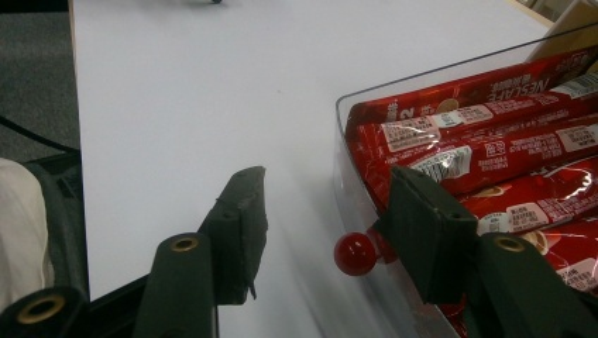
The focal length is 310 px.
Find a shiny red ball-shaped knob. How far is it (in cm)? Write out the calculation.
Location: (356, 257)
Endpoints: (355, 233), (355, 275)
Span in pixels = 275 - 233 = 42 px
Actual span ≈ 1.7 cm
Distance = focal length · actual span / span in pixels = 310 · 1.7 / 42 = 12.5 cm
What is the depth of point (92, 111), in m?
0.19
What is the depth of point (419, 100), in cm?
14.4
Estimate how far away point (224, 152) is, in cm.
18.8
